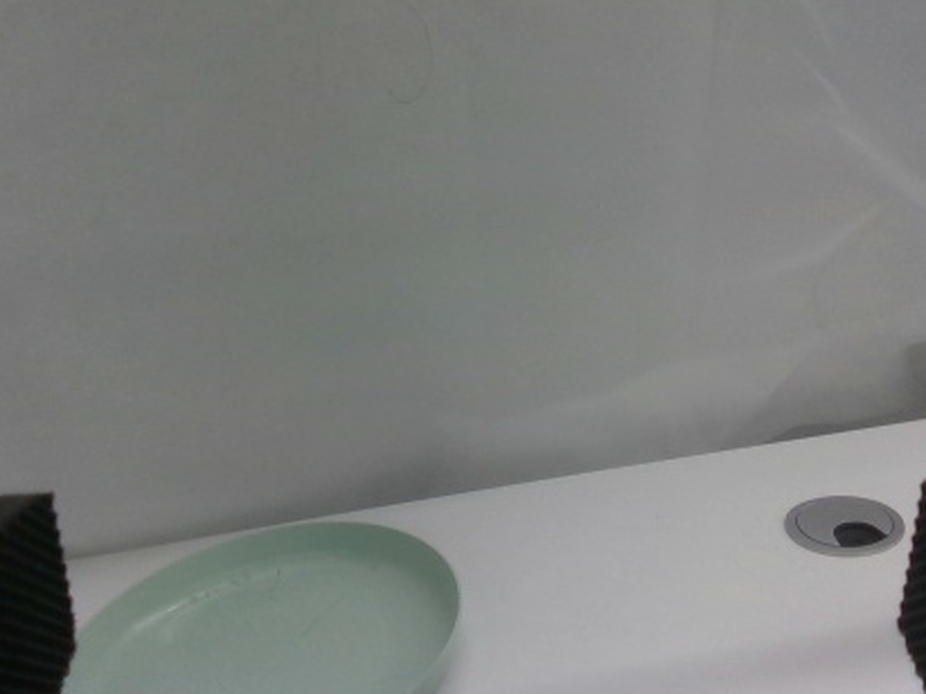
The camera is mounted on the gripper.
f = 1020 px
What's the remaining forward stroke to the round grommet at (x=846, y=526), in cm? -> 34.2 centimetres ahead.
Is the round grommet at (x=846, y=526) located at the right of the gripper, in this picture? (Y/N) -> Y
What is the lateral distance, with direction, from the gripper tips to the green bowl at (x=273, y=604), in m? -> Something like 0.096 metres to the left.
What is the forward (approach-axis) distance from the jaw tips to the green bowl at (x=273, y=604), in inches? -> 12.9 inches.
